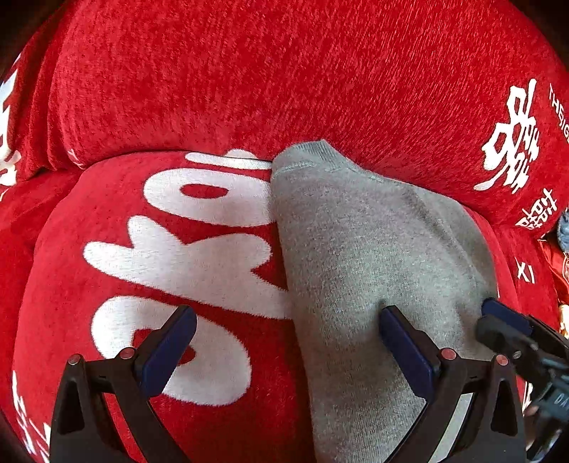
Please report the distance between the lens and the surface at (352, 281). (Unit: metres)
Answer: Looks like 0.118 m.
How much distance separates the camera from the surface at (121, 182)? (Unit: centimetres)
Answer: That's 17.7 cm.
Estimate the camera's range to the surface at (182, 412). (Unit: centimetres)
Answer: The surface at (182, 412) sits about 9.2 cm away.
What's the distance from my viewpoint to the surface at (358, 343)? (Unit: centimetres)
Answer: Approximately 10.1 cm.
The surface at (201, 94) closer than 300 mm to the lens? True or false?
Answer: true
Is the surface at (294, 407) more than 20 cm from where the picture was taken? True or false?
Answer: false
